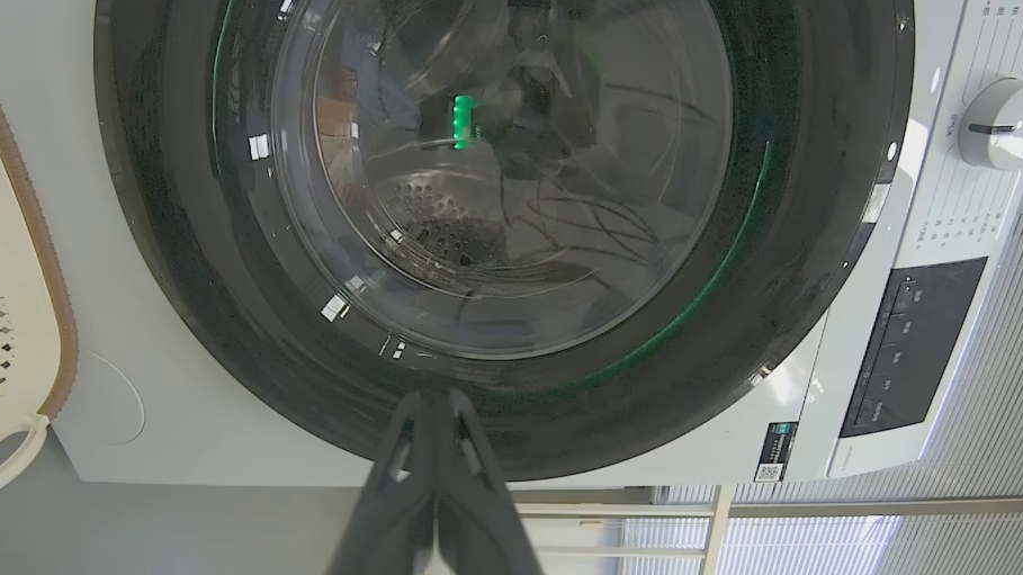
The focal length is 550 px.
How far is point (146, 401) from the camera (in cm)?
46.6
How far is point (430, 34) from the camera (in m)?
0.328
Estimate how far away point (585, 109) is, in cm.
33.6
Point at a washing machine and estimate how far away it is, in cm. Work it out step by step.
Position in the image: (582, 167)
Endpoints: (47, 202), (1017, 202)
Span in the image = 1017 - 47 = 970 px
Actual span: about 64.5 cm
Depth = focal length * actual span / span in the image = 550 * 64.5 / 970 = 36.6 cm
